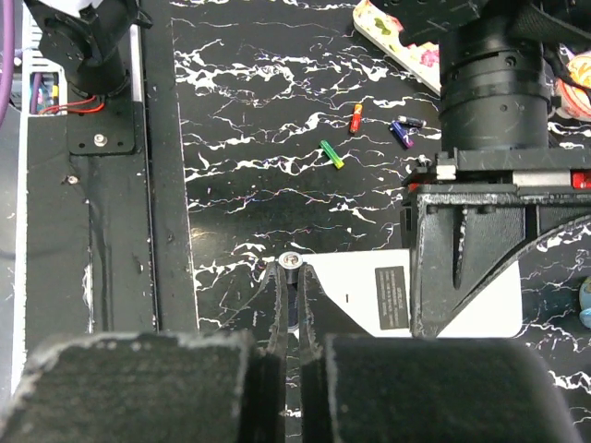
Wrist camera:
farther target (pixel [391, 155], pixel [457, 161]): pixel [391, 155]
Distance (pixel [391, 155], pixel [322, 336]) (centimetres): 47
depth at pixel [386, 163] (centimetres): 51
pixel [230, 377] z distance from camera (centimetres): 3
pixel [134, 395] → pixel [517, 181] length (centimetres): 21
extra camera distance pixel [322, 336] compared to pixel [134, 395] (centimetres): 4
